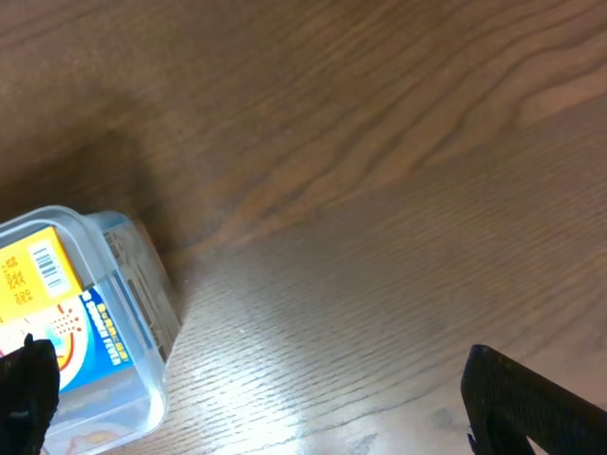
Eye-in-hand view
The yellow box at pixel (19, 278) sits 0.17 m from the gripper's fingertips.
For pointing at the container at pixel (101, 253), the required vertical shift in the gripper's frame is down.
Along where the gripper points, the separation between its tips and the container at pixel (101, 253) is 0.12 m.
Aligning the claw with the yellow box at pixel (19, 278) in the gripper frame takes 0.13 m to the left and 0.04 m down.
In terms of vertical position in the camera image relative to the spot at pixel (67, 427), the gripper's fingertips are further up.
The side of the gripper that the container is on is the left.
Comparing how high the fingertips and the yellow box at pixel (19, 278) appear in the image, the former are lower.
